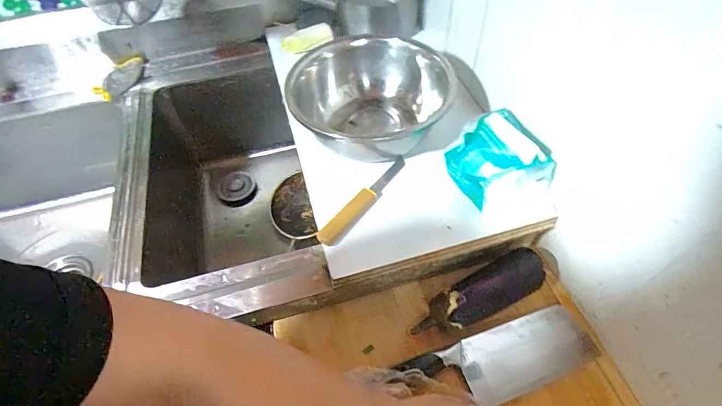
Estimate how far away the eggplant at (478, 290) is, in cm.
50.5
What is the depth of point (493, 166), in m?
0.488
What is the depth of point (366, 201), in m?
0.527
